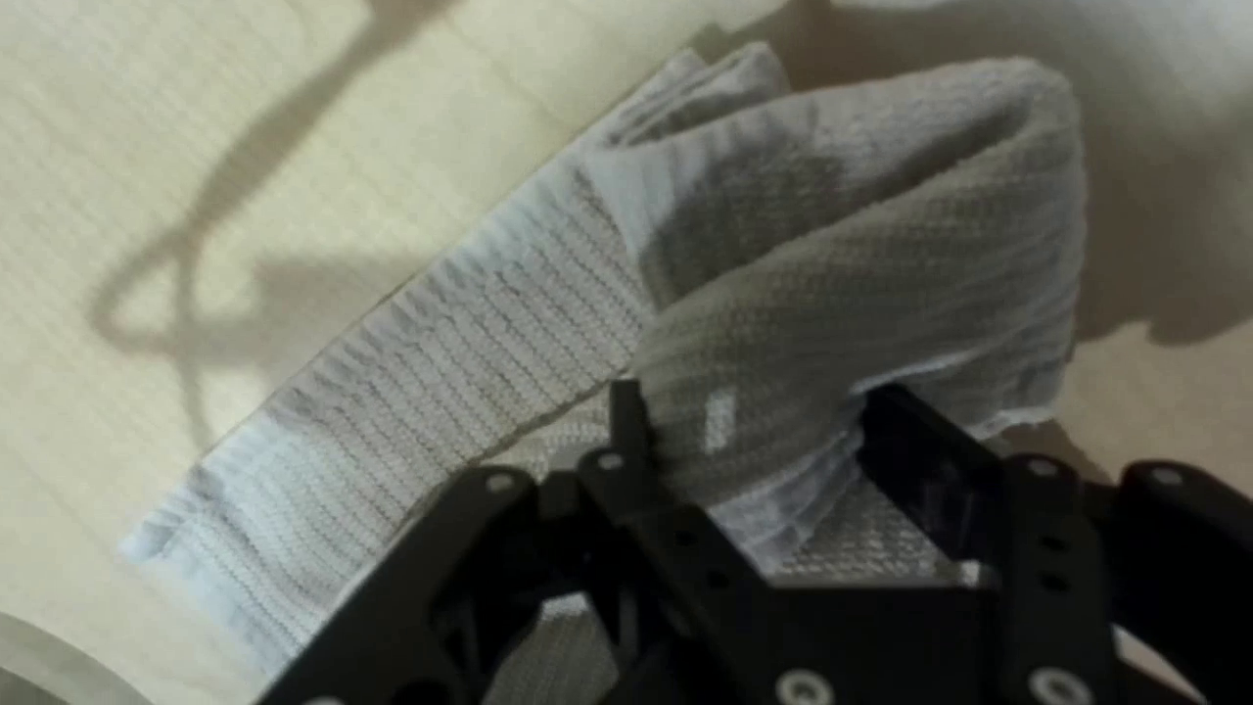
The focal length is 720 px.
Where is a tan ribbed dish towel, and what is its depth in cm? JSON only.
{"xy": [776, 248], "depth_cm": 14.7}
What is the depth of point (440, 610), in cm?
9.0
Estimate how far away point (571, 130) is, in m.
0.168
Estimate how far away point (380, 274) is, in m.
0.182
